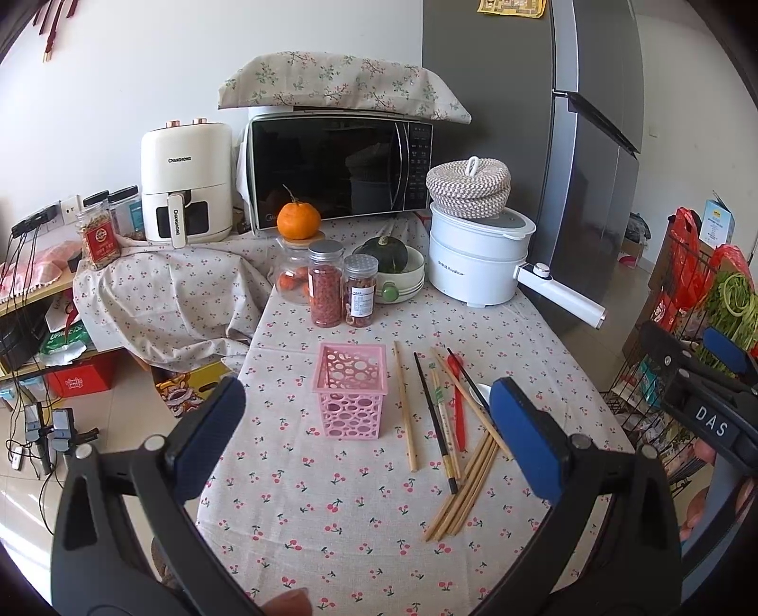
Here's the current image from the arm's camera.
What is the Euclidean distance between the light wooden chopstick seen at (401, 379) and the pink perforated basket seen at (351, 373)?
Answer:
The vector from the light wooden chopstick seen at (401, 379) to the pink perforated basket seen at (351, 373) has a length of 3.7 inches.
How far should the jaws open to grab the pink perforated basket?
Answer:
The real-world width of the pink perforated basket is close to 2.9 inches.
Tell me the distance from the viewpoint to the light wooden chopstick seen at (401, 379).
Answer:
Along the camera's viewing axis, the light wooden chopstick seen at (401, 379) is 16.4 inches out.
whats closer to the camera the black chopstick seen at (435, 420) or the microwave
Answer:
Measured from the camera, the closer of the black chopstick seen at (435, 420) and the microwave is the black chopstick.
